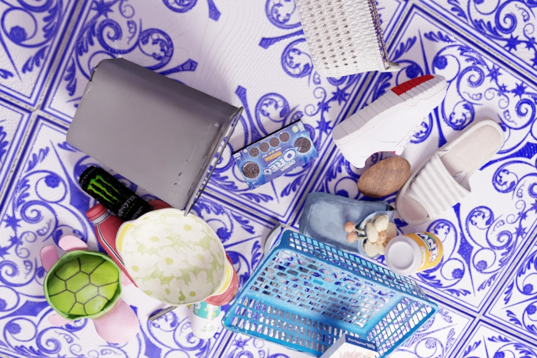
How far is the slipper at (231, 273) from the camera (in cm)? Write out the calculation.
Edges: (160, 199), (220, 306)
Real span across the line of sight ~ 24.0 cm
Span in pixels = sqrt((220 - 160)**2 + (306 - 199)**2) = 123 px
Focal length ~ 570 px
Distance = focal length * real span / span in pixels = 570 * 24.0 / 123 = 111.2 cm
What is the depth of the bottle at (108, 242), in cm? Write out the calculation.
Edges: (97, 203), (135, 285)
Real span across the line of sight ~ 17.3 cm
Span in pixels = sqrt((135 - 97)**2 + (285 - 203)**2) = 90 px
Distance = focal length * real span / span in pixels = 570 * 17.3 / 90 = 109.6 cm
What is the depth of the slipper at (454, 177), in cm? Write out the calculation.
Edges: (397, 215), (503, 130)
Real span across the line of sight ~ 27.5 cm
Span in pixels = sqrt((503 - 397)**2 + (215 - 130)**2) = 136 px
Distance = focal length * real span / span in pixels = 570 * 27.5 / 136 = 115.3 cm
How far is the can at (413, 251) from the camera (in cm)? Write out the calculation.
Edges: (384, 254), (443, 254)
Real span across the line of sight ~ 11.8 cm
Span in pixels = 443 - 384 = 59 px
Distance = focal length * real span / span in pixels = 570 * 11.8 / 59 = 114.0 cm
